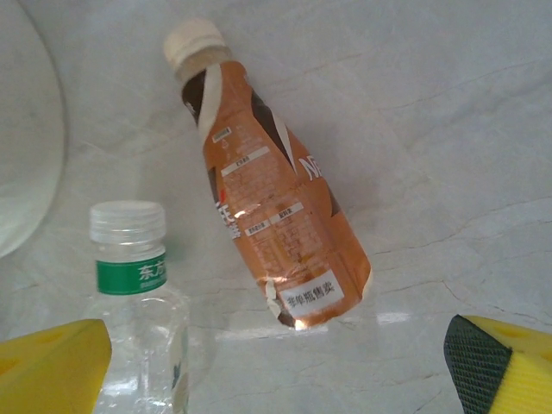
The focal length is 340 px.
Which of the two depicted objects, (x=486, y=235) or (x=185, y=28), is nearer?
(x=185, y=28)

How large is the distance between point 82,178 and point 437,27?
235 millimetres

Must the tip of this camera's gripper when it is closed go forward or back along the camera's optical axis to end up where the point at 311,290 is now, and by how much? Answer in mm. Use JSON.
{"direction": "forward", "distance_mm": 60}

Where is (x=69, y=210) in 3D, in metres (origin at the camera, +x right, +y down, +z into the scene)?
(-0.138, 0.002, 0.230)

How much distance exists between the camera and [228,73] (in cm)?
17.0

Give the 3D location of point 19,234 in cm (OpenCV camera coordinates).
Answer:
(-16.2, 1.7, 21.5)

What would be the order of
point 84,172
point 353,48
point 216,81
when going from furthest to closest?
1. point 84,172
2. point 353,48
3. point 216,81

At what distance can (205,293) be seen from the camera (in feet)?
0.754

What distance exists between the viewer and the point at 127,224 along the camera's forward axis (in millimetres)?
181

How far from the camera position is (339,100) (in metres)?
0.197

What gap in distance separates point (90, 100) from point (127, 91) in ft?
0.085

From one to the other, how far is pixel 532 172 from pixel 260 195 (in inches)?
6.27

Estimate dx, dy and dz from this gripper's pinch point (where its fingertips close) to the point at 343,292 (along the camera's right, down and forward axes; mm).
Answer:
(31, 3, 60)

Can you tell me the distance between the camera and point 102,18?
20.3 cm

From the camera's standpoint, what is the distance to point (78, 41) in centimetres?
20.7

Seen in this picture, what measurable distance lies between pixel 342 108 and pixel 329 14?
0.052 meters

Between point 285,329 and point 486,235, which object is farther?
point 285,329

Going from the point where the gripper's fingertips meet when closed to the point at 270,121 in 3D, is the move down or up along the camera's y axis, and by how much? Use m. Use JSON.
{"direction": "up", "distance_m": 0.078}

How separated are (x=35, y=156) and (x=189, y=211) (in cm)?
9.1

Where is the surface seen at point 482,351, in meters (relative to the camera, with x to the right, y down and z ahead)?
(0.049, 0.033, 0.078)

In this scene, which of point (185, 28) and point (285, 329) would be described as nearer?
point (185, 28)

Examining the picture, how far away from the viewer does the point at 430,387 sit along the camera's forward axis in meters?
0.224

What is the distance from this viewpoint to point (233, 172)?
160mm

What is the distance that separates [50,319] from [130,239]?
0.128 m

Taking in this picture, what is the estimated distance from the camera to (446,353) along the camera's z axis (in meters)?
0.094

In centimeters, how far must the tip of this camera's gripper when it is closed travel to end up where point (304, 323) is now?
6.9

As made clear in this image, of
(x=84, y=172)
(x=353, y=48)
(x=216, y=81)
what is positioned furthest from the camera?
(x=84, y=172)
